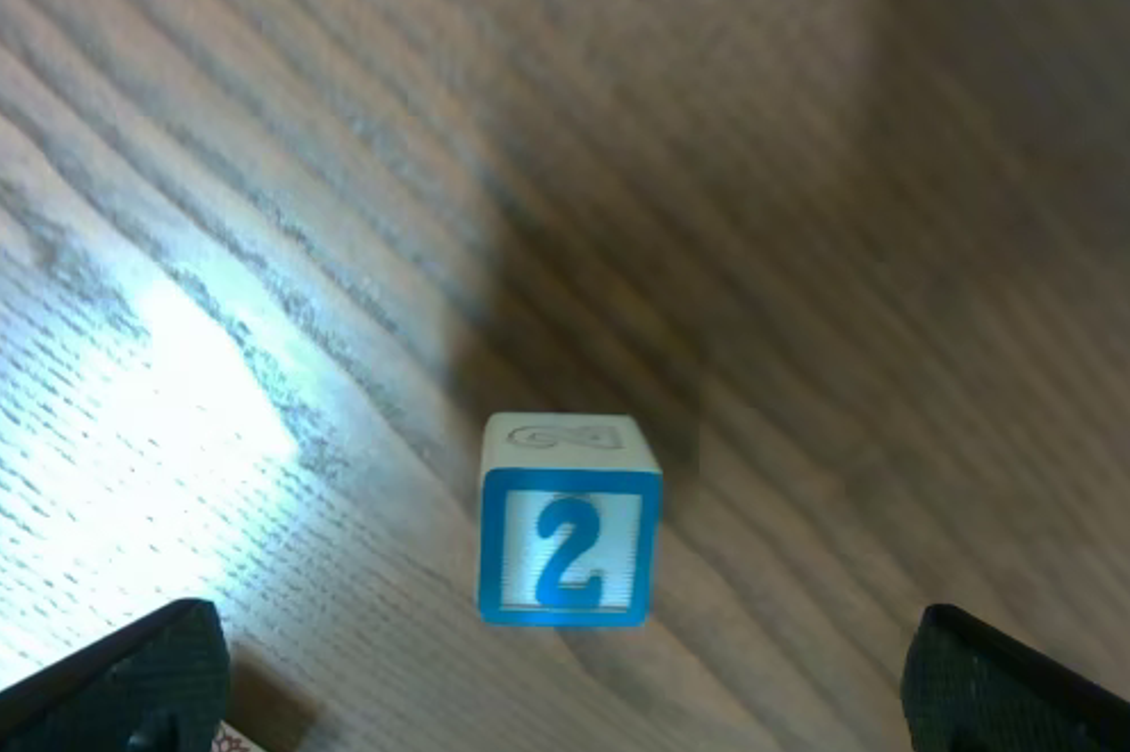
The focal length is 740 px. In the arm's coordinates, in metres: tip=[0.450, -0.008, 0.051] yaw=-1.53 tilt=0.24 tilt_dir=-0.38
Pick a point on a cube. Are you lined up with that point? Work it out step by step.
Cube: at (570, 470)
Going straight down, the gripper lands at: (536, 540)
Error right in the image ≈ 0.005 m
Error up in the image ≈ 0.012 m
Image right, in the arm's axes = (cos(yaw), sin(yaw)) = (cos(-1.53), sin(-1.53)) = (0.041, -0.999)
Image up, in the arm's axes = (-sin(yaw), cos(yaw)) = (0.999, 0.041)
Move = error right * image right + error up * image up = 0.005 * (0.041, -0.999) + 0.012 * (0.999, 0.041) = (0.012, -0.005) m
New position = tip + move = (0.450, -0.008) + (0.012, -0.005) = (0.462, -0.013) m
Length of the move = sqrt(0.012^2 + (-0.005)^2) = 0.013 m
Lined up (within 0.02 m)? 0.013 < 0.02, so yes
